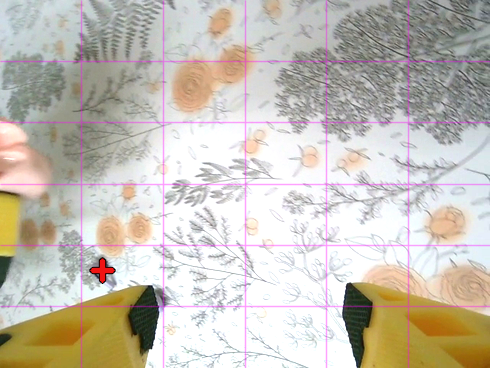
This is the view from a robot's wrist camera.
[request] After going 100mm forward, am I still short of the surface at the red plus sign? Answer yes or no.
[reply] yes
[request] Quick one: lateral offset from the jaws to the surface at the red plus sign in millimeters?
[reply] left: 147
